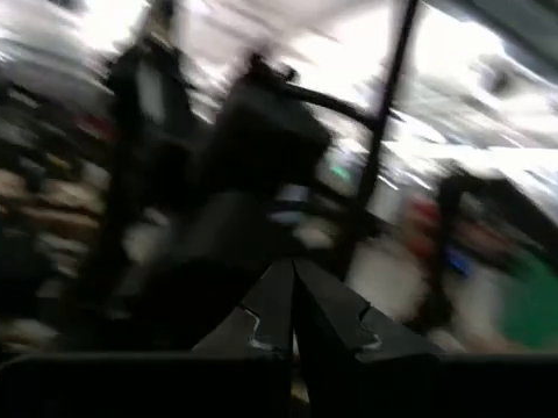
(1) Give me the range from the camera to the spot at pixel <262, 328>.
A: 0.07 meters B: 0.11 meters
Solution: A
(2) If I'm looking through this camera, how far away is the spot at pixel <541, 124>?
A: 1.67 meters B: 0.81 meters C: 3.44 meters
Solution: C
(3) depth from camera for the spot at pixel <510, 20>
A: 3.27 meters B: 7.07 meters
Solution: A
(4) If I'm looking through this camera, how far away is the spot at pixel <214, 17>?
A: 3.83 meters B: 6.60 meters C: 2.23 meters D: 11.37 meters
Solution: A
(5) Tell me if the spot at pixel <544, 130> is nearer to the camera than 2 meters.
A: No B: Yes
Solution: A
